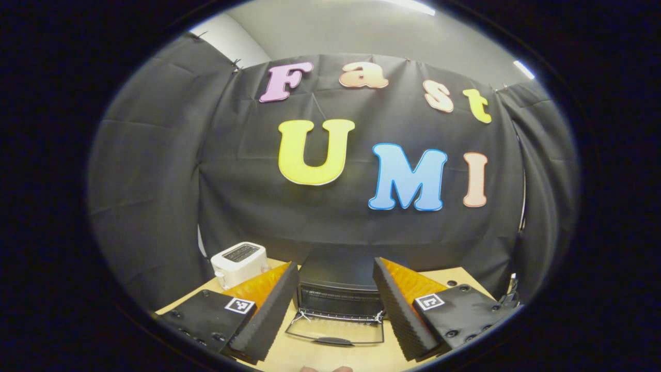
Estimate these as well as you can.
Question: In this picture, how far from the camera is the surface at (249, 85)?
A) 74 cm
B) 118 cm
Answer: A)

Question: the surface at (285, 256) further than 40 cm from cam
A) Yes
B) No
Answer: A)

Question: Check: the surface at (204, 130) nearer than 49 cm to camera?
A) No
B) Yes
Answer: A)

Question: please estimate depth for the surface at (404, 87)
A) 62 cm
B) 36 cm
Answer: A)

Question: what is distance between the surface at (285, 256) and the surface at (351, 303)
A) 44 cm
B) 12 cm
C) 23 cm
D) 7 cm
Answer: A)

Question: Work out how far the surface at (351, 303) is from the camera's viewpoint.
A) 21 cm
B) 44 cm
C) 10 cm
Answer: B)

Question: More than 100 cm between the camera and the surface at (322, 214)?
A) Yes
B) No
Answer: B)

